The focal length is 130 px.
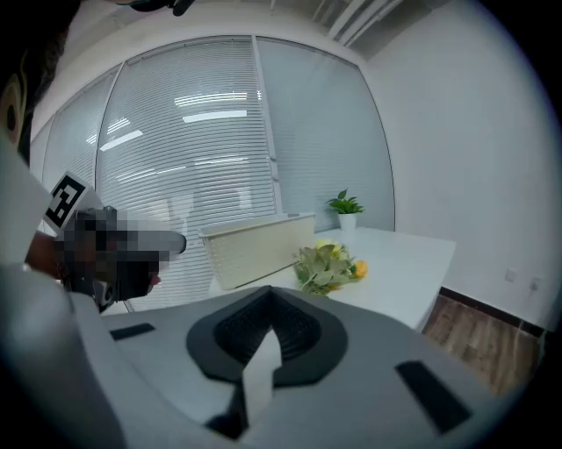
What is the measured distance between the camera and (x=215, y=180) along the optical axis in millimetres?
592

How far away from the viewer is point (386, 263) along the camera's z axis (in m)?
0.288

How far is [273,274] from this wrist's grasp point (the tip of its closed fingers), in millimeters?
257

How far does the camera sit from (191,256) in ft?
1.946

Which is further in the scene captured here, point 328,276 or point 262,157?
point 262,157

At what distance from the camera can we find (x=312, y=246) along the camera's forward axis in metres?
0.425

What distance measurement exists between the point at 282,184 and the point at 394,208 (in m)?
1.062

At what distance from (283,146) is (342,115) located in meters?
0.562

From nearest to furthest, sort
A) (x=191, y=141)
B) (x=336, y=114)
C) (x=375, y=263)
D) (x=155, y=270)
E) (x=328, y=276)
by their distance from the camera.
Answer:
(x=155, y=270) < (x=328, y=276) < (x=375, y=263) < (x=191, y=141) < (x=336, y=114)

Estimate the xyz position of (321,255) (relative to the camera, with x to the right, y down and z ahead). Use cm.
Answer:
(7.9, 5.5, 22.1)

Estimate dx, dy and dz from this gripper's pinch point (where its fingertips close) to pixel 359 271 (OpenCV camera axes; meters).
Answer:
(0.169, 0.040, 0.120)

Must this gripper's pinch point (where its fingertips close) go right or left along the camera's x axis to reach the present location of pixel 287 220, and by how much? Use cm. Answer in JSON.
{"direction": "right", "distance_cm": 3.7}

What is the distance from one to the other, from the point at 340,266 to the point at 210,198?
606 mm

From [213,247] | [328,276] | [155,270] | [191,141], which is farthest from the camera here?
[191,141]

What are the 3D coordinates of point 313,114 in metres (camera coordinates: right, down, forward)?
(0.229, -0.690, 0.677)

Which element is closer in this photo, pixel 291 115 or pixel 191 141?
pixel 191 141

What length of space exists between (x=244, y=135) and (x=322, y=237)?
0.655 meters

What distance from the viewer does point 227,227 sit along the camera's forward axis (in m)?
0.493

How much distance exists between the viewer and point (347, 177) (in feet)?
2.566

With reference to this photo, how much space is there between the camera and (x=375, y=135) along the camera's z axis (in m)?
0.822

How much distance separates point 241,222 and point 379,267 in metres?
0.493

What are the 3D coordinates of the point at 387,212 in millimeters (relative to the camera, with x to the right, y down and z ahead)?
(936, -97, 925)

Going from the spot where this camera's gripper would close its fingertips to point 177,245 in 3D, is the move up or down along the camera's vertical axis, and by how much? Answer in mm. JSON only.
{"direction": "up", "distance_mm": 29}

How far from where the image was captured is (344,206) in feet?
2.204

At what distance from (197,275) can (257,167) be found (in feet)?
2.103

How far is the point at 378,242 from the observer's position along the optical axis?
0.437 meters

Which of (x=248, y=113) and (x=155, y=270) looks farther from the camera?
(x=248, y=113)
